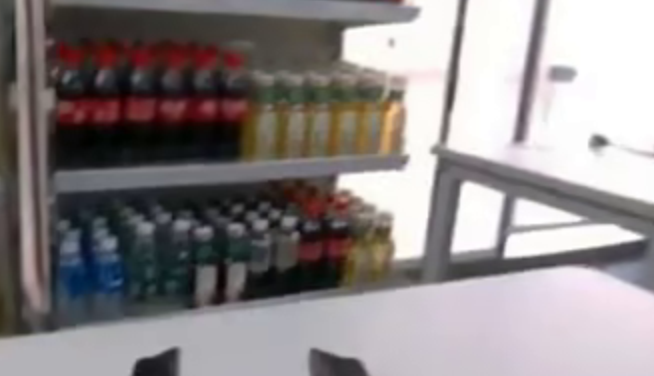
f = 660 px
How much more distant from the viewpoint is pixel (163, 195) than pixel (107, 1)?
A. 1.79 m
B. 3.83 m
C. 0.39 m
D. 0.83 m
C.
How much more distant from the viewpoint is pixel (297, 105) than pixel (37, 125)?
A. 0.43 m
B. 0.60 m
A.
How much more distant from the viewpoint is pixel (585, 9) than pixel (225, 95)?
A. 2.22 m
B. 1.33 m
B.
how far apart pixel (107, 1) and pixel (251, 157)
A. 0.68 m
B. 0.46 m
B.
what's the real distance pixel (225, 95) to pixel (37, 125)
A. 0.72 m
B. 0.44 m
B.
